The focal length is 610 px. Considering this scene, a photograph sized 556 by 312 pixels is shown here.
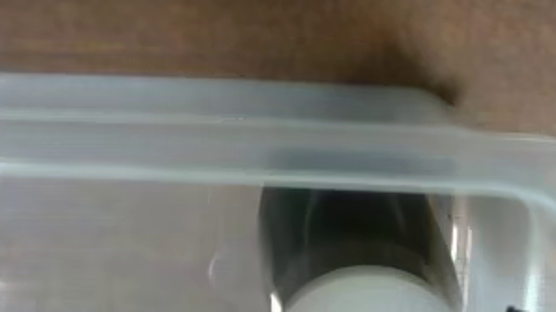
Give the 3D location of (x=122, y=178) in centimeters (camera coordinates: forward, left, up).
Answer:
(18.8, 4.5, -0.6)

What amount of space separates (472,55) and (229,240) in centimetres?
9.1

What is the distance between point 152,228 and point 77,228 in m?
0.023

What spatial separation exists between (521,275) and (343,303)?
4.85 inches

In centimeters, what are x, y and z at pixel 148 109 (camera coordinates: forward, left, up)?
(18.2, 3.7, 1.4)

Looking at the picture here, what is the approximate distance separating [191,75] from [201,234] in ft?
0.160

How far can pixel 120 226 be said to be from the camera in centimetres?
19.3

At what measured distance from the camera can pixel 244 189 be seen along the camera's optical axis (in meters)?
0.184

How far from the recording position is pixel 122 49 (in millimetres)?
178

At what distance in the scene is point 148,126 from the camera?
0.598ft

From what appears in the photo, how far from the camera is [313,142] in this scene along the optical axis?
173mm

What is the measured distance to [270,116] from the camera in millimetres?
177

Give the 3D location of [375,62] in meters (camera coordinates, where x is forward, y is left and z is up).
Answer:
(0.168, -0.028, 0.026)

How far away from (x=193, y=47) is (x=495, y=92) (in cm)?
8.6

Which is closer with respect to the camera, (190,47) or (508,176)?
(508,176)

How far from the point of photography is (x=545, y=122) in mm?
166

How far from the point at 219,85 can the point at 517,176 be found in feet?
0.372

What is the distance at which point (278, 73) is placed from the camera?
173mm

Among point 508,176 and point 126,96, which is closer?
point 508,176

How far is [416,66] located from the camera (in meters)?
0.167
